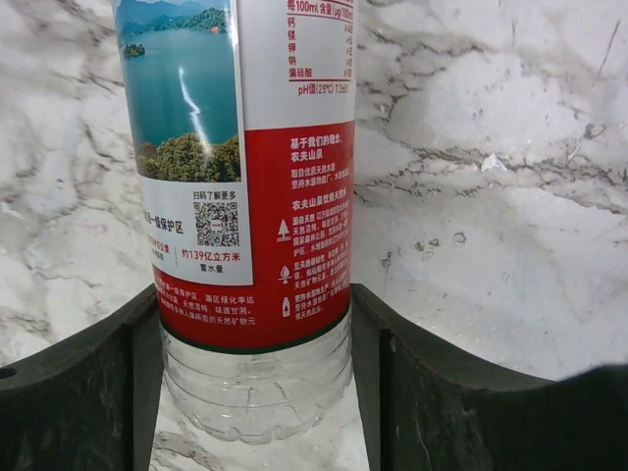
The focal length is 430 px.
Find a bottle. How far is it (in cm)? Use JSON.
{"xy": [238, 64], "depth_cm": 8.5}
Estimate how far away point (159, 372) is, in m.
0.12
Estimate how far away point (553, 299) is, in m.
0.20
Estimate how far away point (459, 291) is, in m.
0.21
